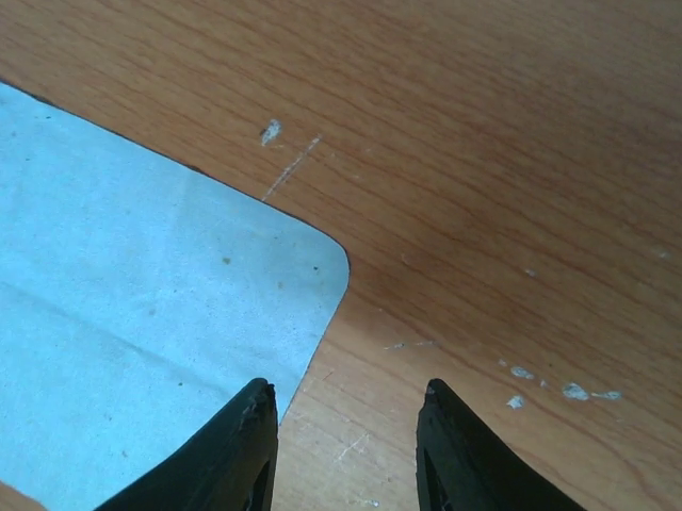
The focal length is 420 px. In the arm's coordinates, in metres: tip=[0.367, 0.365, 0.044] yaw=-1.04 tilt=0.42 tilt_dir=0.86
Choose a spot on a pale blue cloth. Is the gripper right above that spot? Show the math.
Pale blue cloth: at (157, 290)
Going straight down, the gripper lands at: (362, 352)
Error right in the image ≈ -0.066 m
Error up in the image ≈ 0.018 m
Image right, in the arm's axes = (cos(yaw), sin(yaw)) = (cos(-1.04), sin(-1.04)) = (0.506, -0.862)
Image up, in the arm's axes = (-sin(yaw), cos(yaw)) = (0.862, 0.506)
Move = error right * image right + error up * image up = -0.066 * (0.506, -0.862) + 0.018 * (0.862, 0.506) = (-0.018, 0.066) m
Target = tip + move = (0.367, 0.365) + (-0.018, 0.066) = (0.349, 0.431) m
Length of the move = sqrt((-0.018)^2 + 0.066^2) = 0.068 m
Lined up (within 0.02 m)? 0.068 >= 0.02, so no
